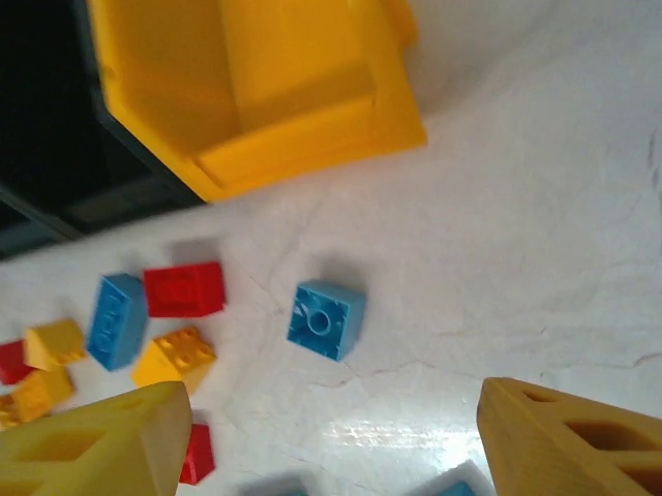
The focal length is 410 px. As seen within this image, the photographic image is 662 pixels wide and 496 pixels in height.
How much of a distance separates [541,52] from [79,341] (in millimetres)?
370

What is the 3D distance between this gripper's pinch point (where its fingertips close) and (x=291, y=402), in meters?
0.16

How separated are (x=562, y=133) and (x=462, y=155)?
0.04 m

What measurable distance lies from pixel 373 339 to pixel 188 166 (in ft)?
0.42

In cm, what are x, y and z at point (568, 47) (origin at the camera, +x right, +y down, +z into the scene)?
(9.8, -8.2, 16.3)

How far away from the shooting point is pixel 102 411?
75 millimetres

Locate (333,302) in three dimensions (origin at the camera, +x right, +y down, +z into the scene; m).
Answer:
(0.004, 0.026, 0.203)

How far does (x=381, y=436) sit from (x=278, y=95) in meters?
0.19

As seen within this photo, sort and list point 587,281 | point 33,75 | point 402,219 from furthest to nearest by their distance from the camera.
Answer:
1. point 33,75
2. point 402,219
3. point 587,281

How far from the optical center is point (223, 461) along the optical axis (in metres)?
0.28

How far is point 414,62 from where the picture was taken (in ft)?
0.63

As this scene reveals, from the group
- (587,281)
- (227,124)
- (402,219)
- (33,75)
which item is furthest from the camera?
(33,75)

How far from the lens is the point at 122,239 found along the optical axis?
30.2cm

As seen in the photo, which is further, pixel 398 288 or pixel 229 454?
pixel 229 454

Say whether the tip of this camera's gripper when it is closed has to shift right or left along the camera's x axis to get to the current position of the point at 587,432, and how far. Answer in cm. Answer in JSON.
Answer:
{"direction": "right", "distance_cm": 4.4}

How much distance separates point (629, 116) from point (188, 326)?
0.27 meters

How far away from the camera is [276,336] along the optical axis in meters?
0.24

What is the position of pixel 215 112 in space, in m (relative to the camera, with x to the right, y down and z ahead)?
(-0.060, -0.075, 0.221)

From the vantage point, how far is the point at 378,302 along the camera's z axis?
0.697 ft

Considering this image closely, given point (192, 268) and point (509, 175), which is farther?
point (192, 268)

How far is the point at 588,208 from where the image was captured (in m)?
0.17

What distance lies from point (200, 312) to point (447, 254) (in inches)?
5.69

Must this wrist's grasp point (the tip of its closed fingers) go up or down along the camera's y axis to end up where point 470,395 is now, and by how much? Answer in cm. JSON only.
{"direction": "down", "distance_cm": 3.5}

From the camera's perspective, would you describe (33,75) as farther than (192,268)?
Yes

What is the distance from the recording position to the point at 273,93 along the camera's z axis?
0.735ft

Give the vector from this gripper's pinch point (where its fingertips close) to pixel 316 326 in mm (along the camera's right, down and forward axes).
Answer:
(-7, 4, 113)

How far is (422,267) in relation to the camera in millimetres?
200
